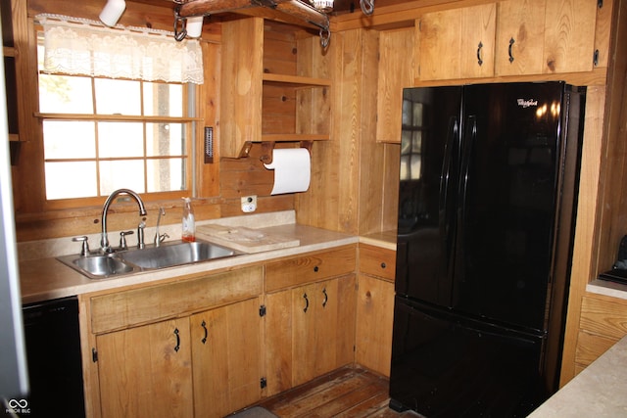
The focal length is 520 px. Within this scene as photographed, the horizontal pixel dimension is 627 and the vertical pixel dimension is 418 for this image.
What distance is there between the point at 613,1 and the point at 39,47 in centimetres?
262

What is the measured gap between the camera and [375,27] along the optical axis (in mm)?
3193

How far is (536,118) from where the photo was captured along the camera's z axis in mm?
2273

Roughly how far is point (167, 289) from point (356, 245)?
1.31 metres

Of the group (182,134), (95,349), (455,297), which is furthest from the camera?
(182,134)

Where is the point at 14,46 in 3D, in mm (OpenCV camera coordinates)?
(-1292, -702, 2240)

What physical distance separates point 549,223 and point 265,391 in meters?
1.75

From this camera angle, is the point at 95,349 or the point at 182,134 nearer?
the point at 95,349

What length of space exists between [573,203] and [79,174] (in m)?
2.46

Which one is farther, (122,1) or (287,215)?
(287,215)

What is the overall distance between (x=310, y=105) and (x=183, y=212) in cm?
113

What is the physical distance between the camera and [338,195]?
11.2 ft

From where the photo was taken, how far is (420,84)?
2.88m

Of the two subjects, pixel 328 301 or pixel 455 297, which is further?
pixel 328 301

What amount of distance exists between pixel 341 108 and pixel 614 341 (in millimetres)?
1983

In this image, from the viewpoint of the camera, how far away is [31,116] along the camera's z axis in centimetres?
243

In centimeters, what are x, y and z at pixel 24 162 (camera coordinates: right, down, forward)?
(-137, -22, 247)

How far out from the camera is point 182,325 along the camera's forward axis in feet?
8.17

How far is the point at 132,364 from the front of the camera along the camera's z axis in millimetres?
2330

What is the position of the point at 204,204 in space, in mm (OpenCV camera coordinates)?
(-663, -30, 3148)

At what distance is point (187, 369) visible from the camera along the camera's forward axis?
2525mm

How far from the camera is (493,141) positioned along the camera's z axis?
241 centimetres

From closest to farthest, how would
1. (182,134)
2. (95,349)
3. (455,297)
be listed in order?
(95,349) < (455,297) < (182,134)
